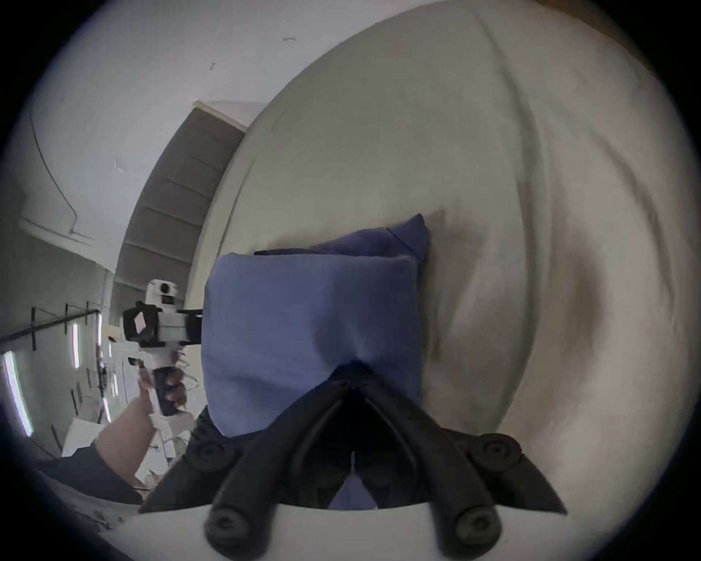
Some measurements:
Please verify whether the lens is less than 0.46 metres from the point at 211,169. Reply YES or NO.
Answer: NO
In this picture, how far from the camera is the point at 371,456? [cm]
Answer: 7.0 centimetres
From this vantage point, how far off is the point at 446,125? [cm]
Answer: 11.0 centimetres
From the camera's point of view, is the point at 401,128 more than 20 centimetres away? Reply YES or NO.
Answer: NO
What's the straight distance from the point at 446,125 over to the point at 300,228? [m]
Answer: 0.150 metres
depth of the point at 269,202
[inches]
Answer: 9.9 inches
